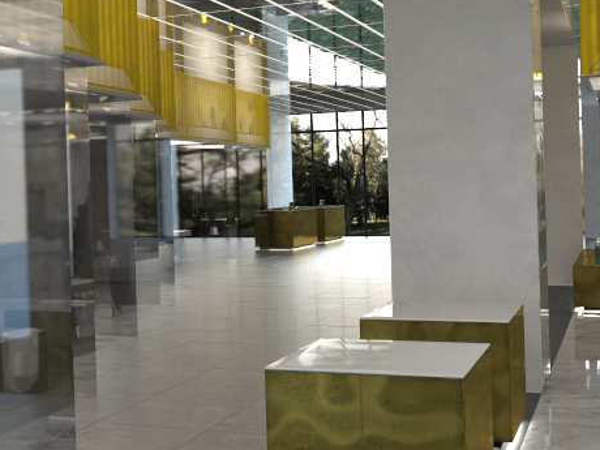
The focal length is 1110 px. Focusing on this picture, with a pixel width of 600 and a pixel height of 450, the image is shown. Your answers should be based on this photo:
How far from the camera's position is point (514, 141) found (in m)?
13.2

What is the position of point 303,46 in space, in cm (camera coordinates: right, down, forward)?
(4, -448, 2835)

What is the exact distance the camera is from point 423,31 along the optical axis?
1335cm

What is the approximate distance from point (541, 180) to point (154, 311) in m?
9.95

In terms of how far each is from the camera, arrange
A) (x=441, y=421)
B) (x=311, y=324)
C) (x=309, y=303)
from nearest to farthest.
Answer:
1. (x=441, y=421)
2. (x=311, y=324)
3. (x=309, y=303)

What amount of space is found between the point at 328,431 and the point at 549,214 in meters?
19.9

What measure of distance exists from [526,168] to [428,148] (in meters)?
1.08

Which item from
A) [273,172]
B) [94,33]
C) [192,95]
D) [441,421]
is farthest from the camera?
[273,172]

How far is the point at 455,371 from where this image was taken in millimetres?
7495

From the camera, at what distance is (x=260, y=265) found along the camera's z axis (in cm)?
3470

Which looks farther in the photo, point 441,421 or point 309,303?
point 309,303

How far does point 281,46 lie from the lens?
2813 centimetres

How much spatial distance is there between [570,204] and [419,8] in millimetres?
14044

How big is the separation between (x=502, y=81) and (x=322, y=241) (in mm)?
35305

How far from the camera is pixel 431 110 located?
13371 millimetres

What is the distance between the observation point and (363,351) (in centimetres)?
836

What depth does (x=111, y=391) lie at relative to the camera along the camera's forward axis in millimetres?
13039

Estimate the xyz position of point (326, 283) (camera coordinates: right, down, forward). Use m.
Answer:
(0.57, 1.42, 27.82)

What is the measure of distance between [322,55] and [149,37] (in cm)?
889

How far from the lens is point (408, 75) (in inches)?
528

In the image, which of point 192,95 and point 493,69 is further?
point 192,95

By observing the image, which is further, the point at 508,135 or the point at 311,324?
the point at 311,324

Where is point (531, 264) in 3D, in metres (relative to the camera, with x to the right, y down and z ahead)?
(2.50, 0.43, 13.16)
